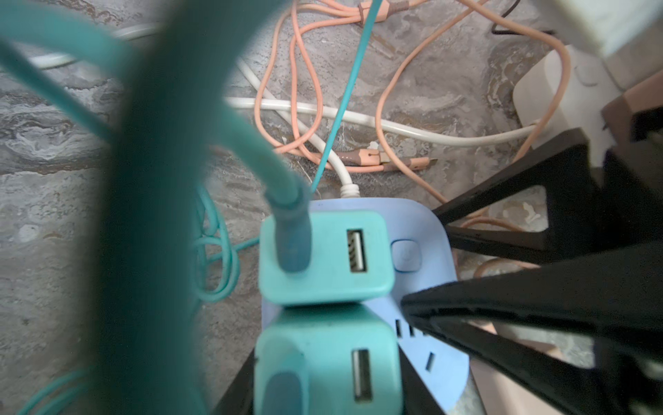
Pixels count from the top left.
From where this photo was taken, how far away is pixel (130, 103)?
15.8 centimeters

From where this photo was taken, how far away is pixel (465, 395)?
13.2 centimeters

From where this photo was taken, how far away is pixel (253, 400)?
6.3 centimeters

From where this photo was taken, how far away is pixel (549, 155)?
9.8 centimeters

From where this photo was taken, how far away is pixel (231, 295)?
13.6 centimeters

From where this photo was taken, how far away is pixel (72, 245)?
13.6 centimeters

